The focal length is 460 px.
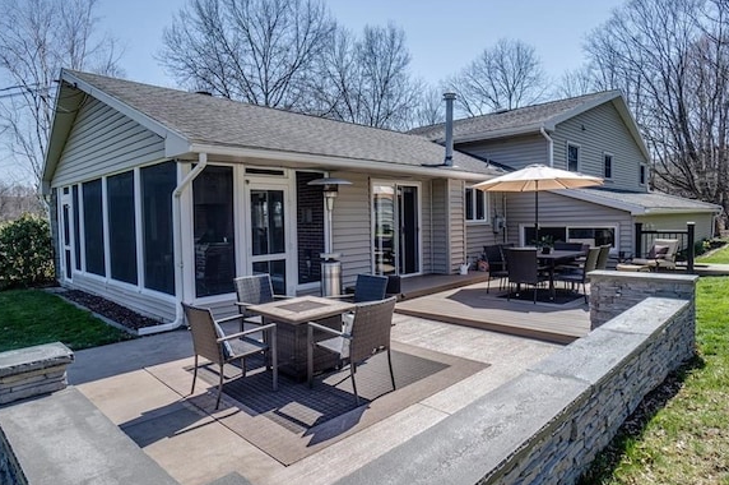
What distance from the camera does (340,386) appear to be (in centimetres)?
423

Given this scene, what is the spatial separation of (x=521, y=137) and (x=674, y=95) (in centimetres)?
1707

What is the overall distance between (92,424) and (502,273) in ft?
22.9

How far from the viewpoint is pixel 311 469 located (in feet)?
9.32

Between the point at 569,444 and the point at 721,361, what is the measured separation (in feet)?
10.0

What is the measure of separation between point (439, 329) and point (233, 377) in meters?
2.88

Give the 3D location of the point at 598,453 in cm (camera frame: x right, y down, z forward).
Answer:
(148, 134, 289)

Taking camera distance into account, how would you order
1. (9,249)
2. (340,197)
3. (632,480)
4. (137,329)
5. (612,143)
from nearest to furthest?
1. (632,480)
2. (137,329)
3. (340,197)
4. (9,249)
5. (612,143)

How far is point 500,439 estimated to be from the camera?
201 centimetres

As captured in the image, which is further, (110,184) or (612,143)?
(612,143)

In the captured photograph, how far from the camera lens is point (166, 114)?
265 inches

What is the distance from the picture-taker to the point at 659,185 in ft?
87.2

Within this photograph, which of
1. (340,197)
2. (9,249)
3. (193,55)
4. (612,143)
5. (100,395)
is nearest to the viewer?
(100,395)

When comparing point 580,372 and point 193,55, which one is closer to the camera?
point 580,372

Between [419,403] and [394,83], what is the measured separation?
77.5 ft

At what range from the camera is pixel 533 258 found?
285 inches

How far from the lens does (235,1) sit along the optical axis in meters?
21.4

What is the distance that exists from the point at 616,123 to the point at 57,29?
21302 mm

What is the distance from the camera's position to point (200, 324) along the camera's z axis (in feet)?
12.6

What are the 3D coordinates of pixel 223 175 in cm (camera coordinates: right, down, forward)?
(-206, -98, 675)

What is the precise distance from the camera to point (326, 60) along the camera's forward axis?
22968 millimetres

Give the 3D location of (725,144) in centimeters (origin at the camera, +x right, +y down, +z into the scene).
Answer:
(1905, -514, 2386)

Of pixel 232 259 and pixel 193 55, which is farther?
pixel 193 55
